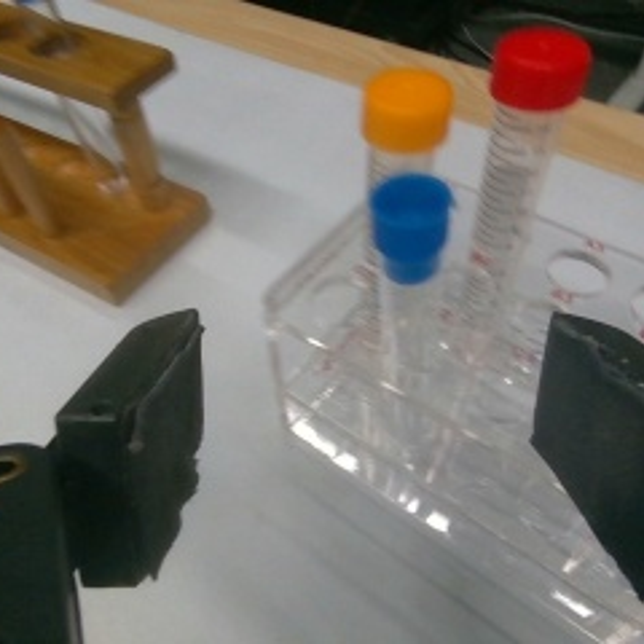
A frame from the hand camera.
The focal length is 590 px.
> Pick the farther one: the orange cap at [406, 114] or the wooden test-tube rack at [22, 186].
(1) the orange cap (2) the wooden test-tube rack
(2) the wooden test-tube rack
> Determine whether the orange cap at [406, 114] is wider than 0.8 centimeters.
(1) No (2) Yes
(2) Yes
